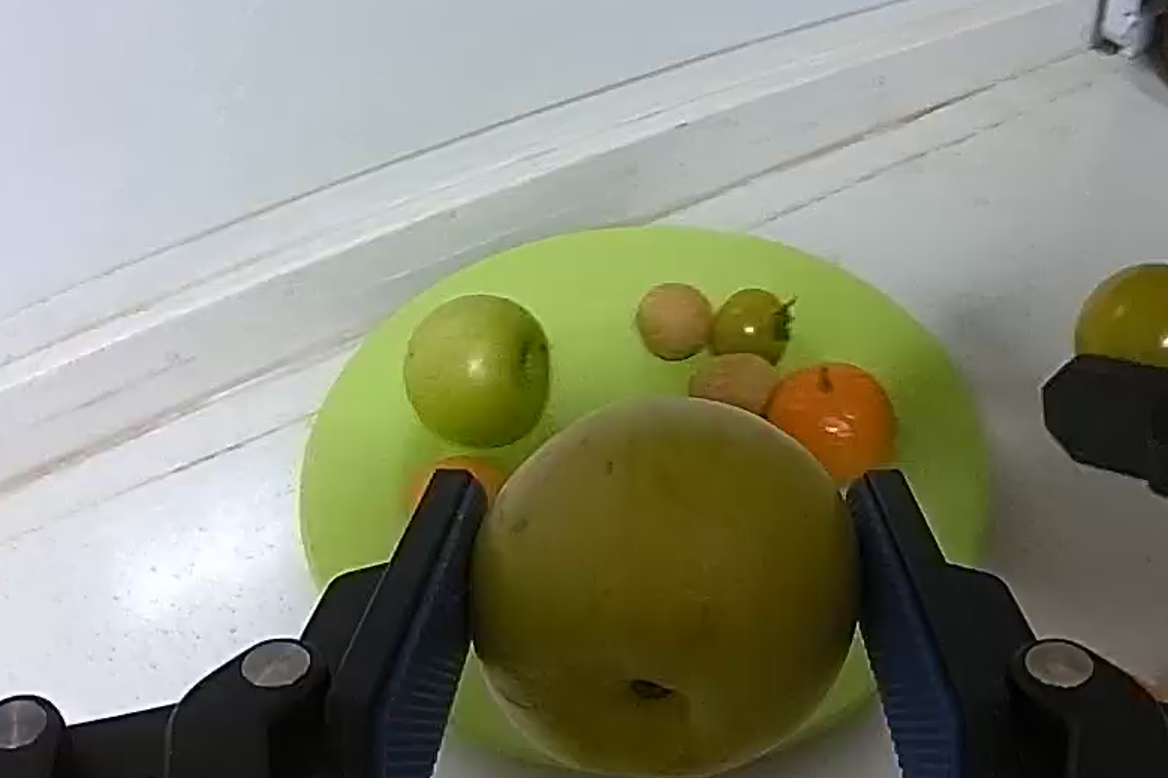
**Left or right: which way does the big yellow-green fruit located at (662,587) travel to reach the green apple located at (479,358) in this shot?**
Left

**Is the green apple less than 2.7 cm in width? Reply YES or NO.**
NO

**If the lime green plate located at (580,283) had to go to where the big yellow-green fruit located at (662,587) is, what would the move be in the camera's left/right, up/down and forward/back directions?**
Right: 3.2 cm / down: 2.4 cm / back: 26.8 cm

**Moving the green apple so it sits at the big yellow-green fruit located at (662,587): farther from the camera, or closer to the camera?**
Closer

